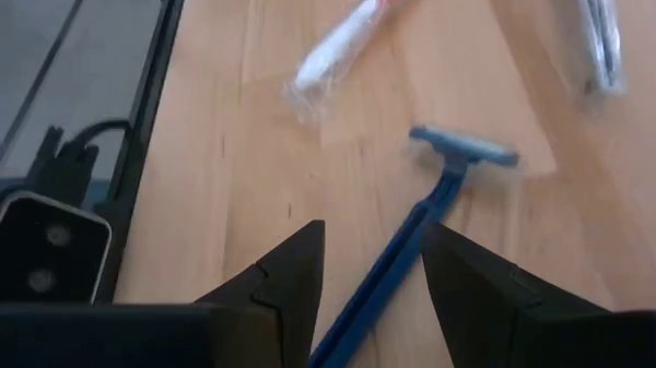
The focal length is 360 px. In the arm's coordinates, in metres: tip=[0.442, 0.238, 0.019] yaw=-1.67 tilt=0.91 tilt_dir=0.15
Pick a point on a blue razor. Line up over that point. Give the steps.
Blue razor: at (425, 211)
Spot straight below the gripper: (395, 254)
Gap right in the image ≈ 0.012 m
Gap up in the image ≈ 0.016 m
Image right, in the arm's axes = (cos(yaw), sin(yaw)) = (cos(-1.67), sin(-1.67)) = (-0.099, -0.995)
Image up, in the arm's axes = (-sin(yaw), cos(yaw)) = (0.995, -0.099)
Move = gap right * image right + gap up * image up = 0.012 * (-0.099, -0.995) + 0.016 * (0.995, -0.099) = (0.015, -0.014) m
Target = tip + move = (0.442, 0.238) + (0.015, -0.014) = (0.457, 0.224) m
Length of the move = sqrt(0.015^2 + (-0.014)^2) = 0.021 m
Lined up already (within 0.02 m)? 0.021 >= 0.02, so no
